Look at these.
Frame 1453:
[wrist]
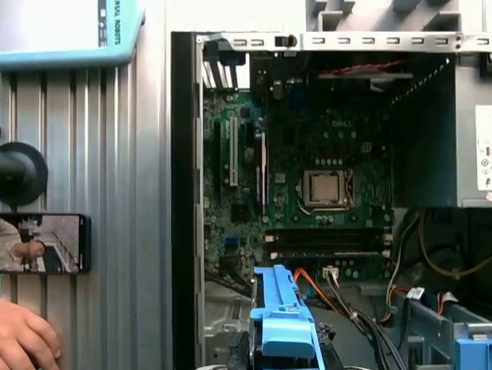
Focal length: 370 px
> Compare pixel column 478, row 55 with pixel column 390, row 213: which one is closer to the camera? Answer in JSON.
{"answer": "pixel column 478, row 55"}
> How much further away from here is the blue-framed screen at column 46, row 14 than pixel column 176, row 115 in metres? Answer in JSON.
{"answer_m": 0.158}
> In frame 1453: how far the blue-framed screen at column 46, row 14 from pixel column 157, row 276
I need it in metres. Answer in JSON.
{"answer_m": 0.361}
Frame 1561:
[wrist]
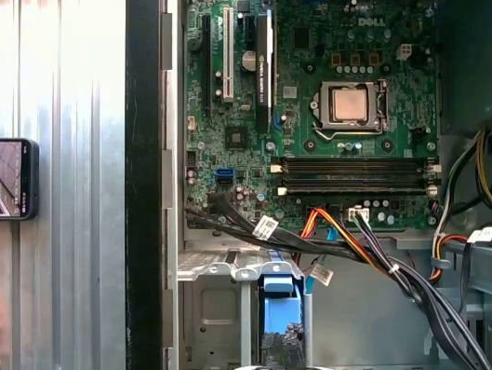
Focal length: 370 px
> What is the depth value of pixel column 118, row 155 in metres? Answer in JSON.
{"answer_m": 0.372}
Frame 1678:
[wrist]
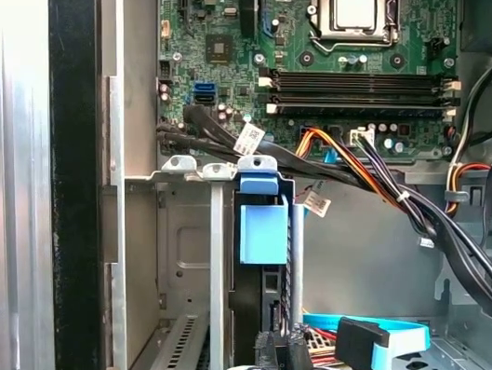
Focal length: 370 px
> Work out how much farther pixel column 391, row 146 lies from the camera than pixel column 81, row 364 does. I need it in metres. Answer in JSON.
{"answer_m": 0.153}
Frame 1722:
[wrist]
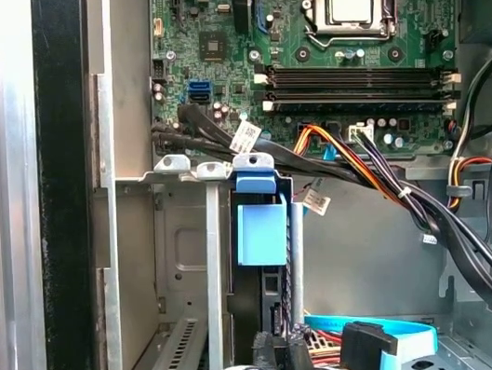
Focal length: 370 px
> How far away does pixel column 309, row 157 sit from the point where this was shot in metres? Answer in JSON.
{"answer_m": 0.270}
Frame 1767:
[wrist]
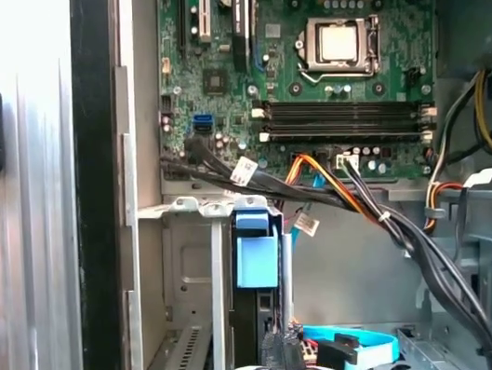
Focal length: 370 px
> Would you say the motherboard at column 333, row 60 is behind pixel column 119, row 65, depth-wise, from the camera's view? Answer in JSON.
{"answer": true}
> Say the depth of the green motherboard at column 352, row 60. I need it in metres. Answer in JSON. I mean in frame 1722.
{"answer_m": 0.296}
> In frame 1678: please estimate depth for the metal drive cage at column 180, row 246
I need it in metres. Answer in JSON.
{"answer_m": 0.317}
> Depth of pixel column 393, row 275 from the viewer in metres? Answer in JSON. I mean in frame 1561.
{"answer_m": 0.290}
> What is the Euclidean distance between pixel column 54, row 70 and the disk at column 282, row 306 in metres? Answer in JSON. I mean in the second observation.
{"answer_m": 0.329}
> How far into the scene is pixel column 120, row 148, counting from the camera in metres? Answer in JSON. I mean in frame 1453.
{"answer_m": 0.495}
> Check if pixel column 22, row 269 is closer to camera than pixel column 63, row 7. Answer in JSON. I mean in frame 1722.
{"answer": false}
